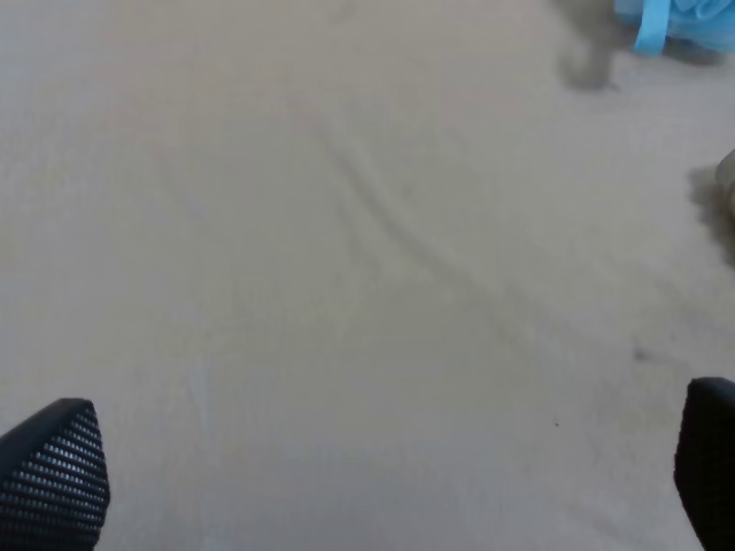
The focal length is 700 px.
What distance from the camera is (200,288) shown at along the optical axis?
1.388 feet

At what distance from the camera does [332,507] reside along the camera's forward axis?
1.148 ft

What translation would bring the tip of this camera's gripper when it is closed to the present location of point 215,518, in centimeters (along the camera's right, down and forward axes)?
(-8.0, 9.1, 22.8)

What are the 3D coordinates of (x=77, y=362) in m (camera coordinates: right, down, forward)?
(-0.165, 0.048, 0.398)

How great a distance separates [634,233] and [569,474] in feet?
0.530

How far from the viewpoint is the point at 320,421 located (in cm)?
37.5

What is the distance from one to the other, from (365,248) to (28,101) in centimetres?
28.2

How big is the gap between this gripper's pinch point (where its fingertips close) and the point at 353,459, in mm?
252

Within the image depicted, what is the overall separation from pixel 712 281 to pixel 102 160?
0.398 m

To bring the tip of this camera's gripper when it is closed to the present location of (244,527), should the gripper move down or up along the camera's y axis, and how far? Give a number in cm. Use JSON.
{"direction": "down", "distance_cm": 9.5}

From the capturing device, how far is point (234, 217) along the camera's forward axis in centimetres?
45.2

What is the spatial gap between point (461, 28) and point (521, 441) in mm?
332

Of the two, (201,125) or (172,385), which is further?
(201,125)

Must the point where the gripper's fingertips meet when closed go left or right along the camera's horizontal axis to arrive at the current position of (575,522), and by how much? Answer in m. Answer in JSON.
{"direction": "right", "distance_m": 0.096}

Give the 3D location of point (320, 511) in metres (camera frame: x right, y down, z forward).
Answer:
(-0.025, 0.116, 0.349)

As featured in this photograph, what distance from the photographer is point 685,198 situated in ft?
1.469

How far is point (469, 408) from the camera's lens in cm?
37.6

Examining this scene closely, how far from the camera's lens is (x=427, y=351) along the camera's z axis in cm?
39.5

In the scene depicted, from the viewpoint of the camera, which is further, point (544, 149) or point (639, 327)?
point (544, 149)

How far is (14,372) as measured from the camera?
39.5 cm

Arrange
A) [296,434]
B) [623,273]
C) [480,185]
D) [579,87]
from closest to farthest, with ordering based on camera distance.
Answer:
1. [296,434]
2. [623,273]
3. [480,185]
4. [579,87]

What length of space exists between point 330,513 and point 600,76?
361 mm

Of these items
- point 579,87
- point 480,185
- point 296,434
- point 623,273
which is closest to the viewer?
point 296,434

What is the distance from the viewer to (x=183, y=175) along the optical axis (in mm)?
473

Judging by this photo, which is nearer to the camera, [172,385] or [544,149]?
[172,385]

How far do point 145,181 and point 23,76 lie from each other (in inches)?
6.03

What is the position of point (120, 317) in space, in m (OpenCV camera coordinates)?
(-0.147, 0.024, 0.413)
